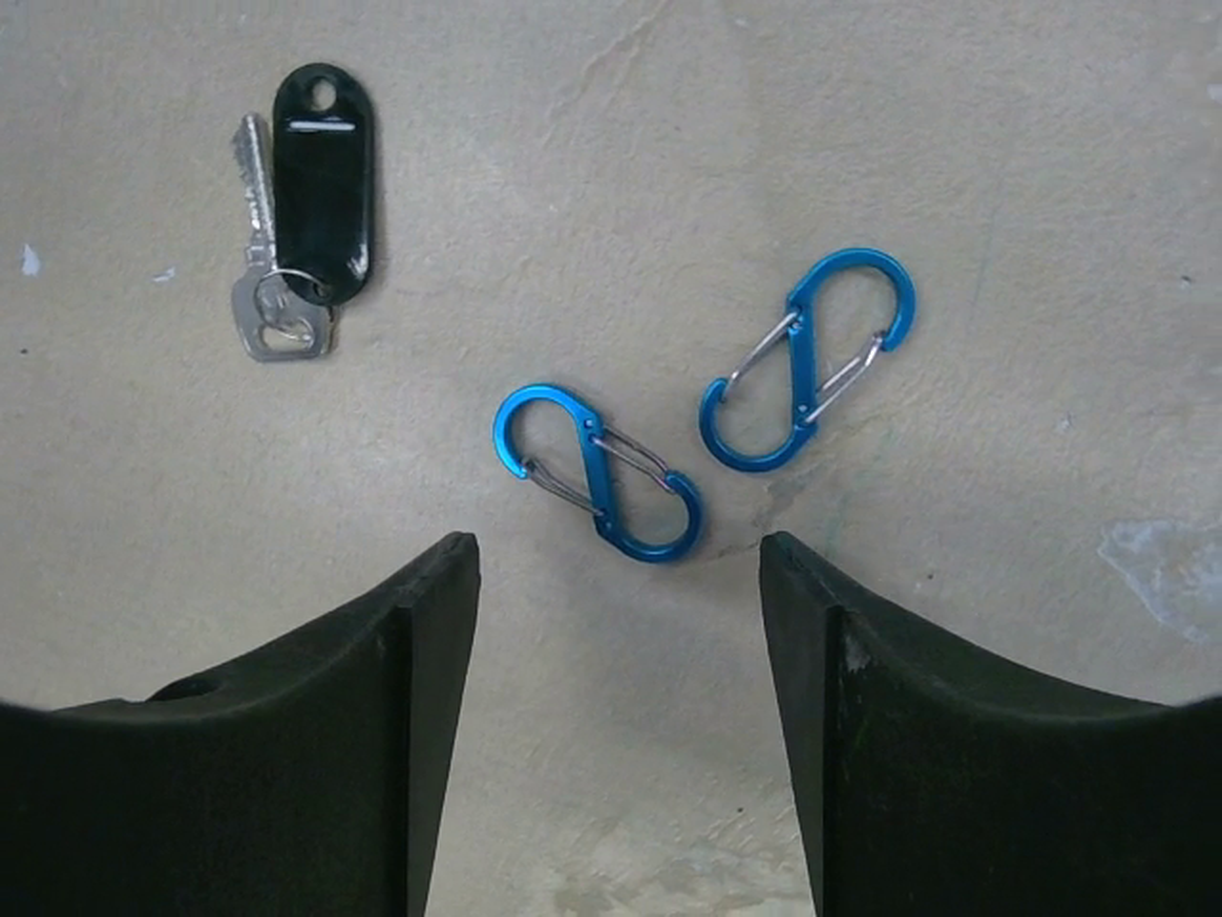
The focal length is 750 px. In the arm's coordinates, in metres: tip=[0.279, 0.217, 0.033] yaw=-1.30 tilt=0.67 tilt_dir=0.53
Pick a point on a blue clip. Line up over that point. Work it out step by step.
Blue clip: at (812, 400)
Spot straight below the gripper: (637, 516)
Error right in the picture ≈ 0.037 m
Error up in the picture ≈ 0.028 m
Picture right, in the arm's axes = (cos(yaw), sin(yaw)) = (cos(-1.30), sin(-1.30)) = (0.267, -0.964)
Picture up, in the arm's axes = (-sin(yaw), cos(yaw)) = (0.964, 0.267)
Move = error right · picture right + error up · picture up = 0.037 · (0.267, -0.964) + 0.028 · (0.964, 0.267) = (0.037, -0.028) m
New position = tip + move = (0.279, 0.217) + (0.037, -0.028) = (0.316, 0.189) m
Length of the move = √(0.037² + (-0.028)²) = 0.046 m
Lined up already (within 0.02 m)? 0.046 ≥ 0.02, so no
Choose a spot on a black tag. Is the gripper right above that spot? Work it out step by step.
Black tag: at (325, 109)
Spot straight below the gripper: (637, 516)
Error right in the picture ≈ -0.065 m
Error up in the picture ≈ 0.087 m
Picture right, in the arm's axes = (cos(yaw), sin(yaw)) = (cos(-1.30), sin(-1.30)) = (0.267, -0.964)
Picture up, in the arm's axes = (-sin(yaw), cos(yaw)) = (0.964, 0.267)
Move = error right · picture right + error up · picture up = -0.065 · (0.267, -0.964) + 0.087 · (0.964, 0.267) = (0.067, 0.086) m
New position = tip + move = (0.279, 0.217) + (0.067, 0.086) = (0.346, 0.303) m
Length of the move = √(0.067² + 0.086²) = 0.109 m
Lined up (within 0.02 m)? 0.109 ≥ 0.02, so no
